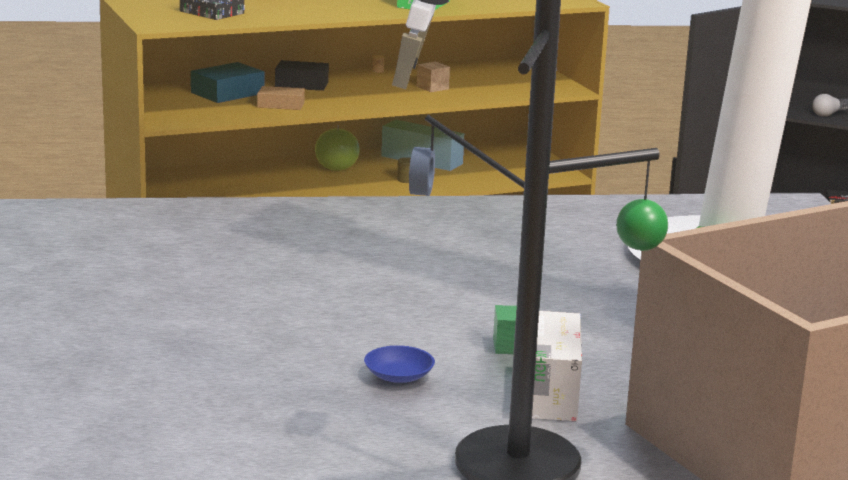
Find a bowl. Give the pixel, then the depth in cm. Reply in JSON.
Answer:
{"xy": [399, 363], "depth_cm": 189.8}

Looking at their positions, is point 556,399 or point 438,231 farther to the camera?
point 438,231

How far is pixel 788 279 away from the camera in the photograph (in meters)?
1.82

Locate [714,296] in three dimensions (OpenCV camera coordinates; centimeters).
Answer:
(28.9, 5.6, 161.4)

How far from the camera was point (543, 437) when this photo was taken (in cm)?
172.1

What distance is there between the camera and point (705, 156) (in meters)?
3.38

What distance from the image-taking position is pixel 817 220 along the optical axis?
1808 millimetres

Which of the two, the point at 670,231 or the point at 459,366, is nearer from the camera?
the point at 459,366

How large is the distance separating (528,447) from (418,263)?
0.57 metres

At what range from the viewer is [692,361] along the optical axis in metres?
1.66

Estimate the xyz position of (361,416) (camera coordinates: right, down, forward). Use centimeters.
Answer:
(-6.9, 19.3, 178.0)

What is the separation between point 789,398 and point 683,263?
189 millimetres

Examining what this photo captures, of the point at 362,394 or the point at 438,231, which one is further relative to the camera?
the point at 438,231

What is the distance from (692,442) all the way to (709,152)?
5.835ft

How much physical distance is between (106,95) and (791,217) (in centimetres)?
150.0

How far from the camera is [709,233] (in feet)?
5.69

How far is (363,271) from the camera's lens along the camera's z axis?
2.17 m

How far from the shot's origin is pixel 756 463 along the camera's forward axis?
159.4cm
